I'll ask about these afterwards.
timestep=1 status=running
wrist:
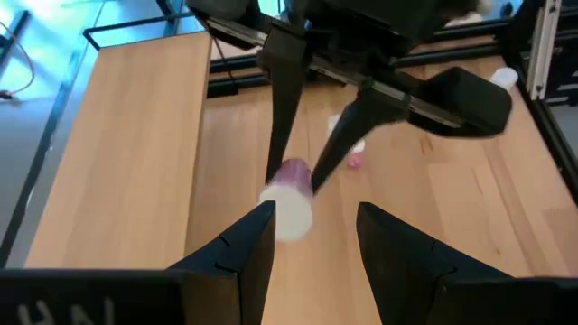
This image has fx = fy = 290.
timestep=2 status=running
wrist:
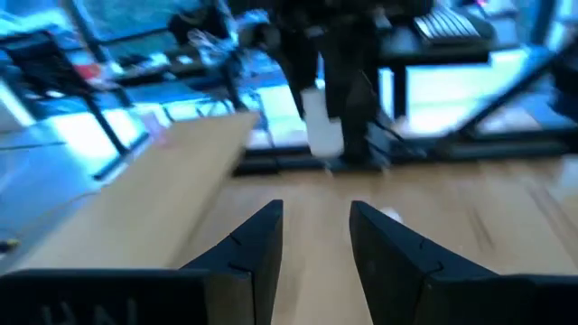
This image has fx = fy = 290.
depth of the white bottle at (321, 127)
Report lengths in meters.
Roughly 0.278 m
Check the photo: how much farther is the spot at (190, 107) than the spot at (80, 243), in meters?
Roughly 2.962 m
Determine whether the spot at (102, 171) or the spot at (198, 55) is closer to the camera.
The spot at (198, 55)
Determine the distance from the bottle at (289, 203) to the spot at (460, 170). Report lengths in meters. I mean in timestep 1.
Roughly 0.420 m
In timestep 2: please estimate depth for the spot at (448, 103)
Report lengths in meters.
Roughly 2.293 m
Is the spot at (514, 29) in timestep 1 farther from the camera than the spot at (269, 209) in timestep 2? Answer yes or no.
Yes
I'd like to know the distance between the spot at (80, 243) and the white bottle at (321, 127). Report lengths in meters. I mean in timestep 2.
Roughly 0.308 m
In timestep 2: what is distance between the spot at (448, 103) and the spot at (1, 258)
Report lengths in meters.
Roughly 3.372 m
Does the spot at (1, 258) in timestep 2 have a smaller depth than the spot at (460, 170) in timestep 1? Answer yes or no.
No
